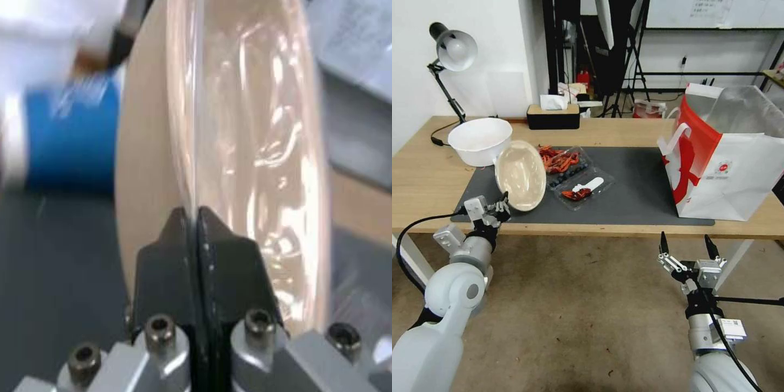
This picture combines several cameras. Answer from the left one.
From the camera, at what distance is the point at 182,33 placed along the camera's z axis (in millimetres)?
154

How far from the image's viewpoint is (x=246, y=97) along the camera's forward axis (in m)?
0.222

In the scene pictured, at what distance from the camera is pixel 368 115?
3079mm

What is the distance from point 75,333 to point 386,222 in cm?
67.5

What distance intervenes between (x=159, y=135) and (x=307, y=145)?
9.7cm

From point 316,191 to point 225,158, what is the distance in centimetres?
5.0

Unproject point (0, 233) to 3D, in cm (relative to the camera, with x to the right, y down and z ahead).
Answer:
(-14.8, 2.1, 28.3)

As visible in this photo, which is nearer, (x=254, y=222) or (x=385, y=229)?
(x=254, y=222)

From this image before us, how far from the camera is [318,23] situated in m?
2.574

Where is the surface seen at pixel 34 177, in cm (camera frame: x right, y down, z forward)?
(-13.7, -1.1, 32.2)

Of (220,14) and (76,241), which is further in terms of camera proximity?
(76,241)

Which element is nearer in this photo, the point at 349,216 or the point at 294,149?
the point at 294,149

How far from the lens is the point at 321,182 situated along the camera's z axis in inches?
8.67

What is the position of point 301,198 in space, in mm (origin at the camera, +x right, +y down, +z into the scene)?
(56, 1, 217)

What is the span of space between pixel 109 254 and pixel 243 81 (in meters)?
0.162

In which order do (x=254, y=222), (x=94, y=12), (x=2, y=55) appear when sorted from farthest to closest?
(x=94, y=12) > (x=2, y=55) > (x=254, y=222)

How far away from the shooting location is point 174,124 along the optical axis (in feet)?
0.488

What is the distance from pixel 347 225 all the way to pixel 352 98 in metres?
2.590

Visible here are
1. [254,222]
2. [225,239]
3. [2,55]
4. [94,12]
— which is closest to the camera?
[225,239]

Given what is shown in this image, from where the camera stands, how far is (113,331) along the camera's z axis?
10.11 inches

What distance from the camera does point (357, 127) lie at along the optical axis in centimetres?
309.8

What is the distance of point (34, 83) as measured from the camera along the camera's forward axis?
0.330m

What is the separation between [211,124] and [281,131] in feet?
0.129
